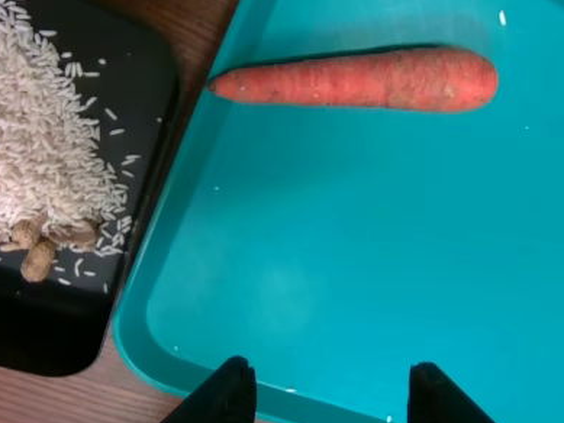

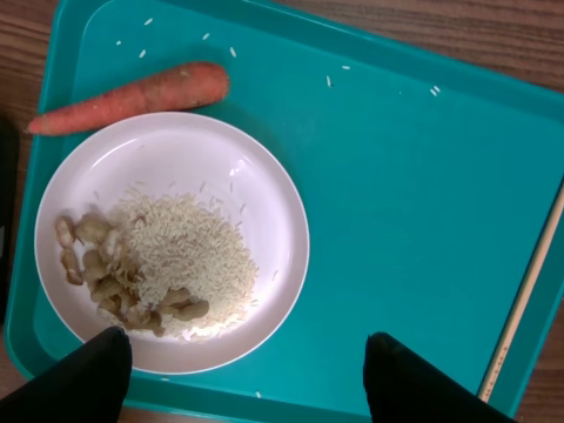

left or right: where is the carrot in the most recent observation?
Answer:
left
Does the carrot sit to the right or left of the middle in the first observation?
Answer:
right
